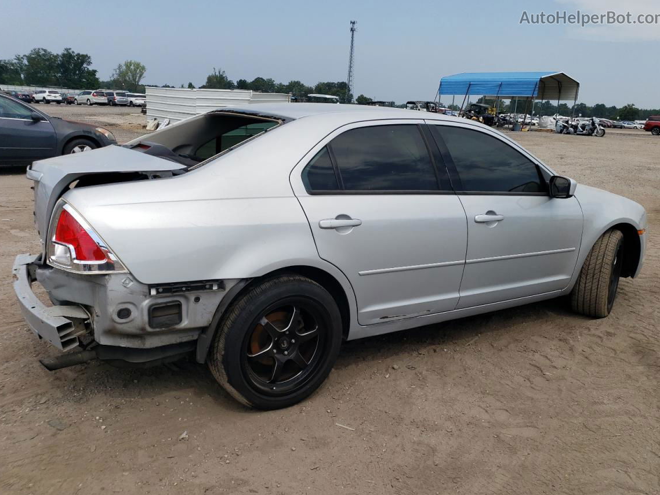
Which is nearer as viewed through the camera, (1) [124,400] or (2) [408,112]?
(1) [124,400]

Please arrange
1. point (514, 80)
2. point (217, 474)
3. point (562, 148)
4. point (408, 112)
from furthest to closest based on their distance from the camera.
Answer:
point (514, 80) → point (562, 148) → point (408, 112) → point (217, 474)

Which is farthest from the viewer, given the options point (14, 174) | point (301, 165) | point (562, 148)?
point (562, 148)

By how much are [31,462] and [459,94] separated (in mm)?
38211

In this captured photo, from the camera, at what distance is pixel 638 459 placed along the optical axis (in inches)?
116

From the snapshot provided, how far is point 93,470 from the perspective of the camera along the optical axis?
8.74 feet

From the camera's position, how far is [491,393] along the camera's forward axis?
3540 mm

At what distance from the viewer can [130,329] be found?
2.73 m

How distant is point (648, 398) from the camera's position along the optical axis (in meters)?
3.54

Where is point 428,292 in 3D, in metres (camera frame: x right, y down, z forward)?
(0.61, 0.28, 3.66)

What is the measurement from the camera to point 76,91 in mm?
60397

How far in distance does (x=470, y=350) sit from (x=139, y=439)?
2.27 metres

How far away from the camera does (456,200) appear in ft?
12.2

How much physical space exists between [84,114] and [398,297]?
3340 cm

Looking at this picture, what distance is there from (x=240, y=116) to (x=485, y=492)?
2.62m

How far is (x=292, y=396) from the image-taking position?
3.22 metres

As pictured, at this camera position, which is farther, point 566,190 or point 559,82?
point 559,82

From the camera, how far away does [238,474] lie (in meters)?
2.69

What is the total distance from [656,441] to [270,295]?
2.16m

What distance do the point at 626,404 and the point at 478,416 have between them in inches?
36.6

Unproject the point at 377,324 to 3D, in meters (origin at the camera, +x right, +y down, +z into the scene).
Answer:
(0.28, 0.45, 3.53)

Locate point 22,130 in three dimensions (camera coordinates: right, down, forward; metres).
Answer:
(-5.15, -1.96, 10.02)

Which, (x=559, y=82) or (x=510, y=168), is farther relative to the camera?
(x=559, y=82)
